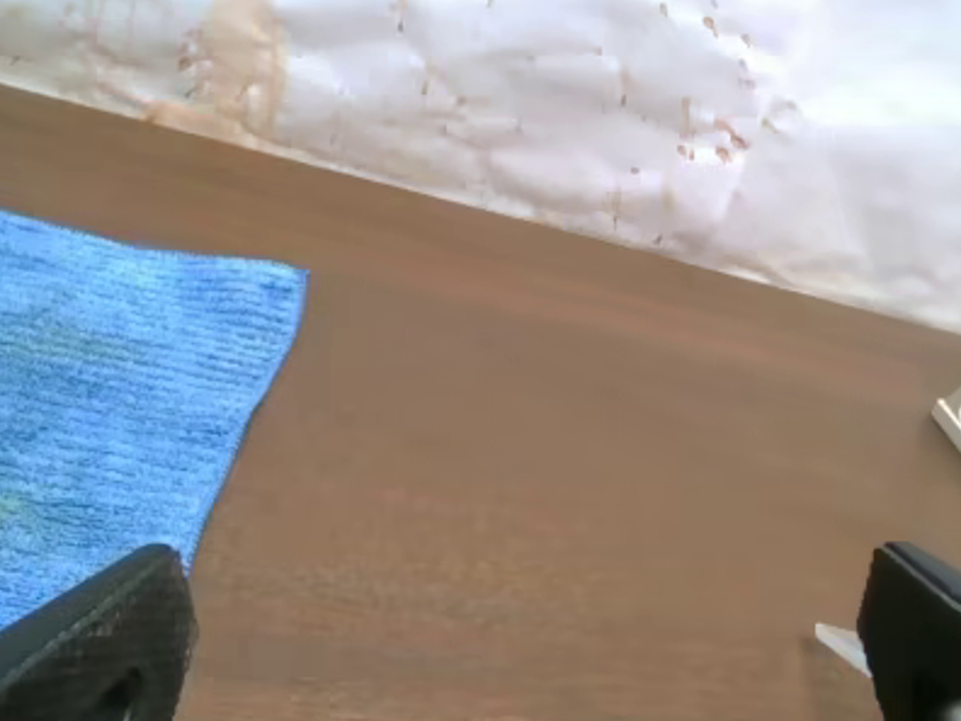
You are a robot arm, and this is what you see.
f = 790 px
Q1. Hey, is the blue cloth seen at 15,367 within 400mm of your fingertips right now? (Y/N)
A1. Y

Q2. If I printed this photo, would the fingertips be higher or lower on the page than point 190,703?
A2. higher

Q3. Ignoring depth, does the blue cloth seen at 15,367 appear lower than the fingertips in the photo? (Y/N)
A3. N

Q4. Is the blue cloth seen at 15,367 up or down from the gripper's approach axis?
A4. down

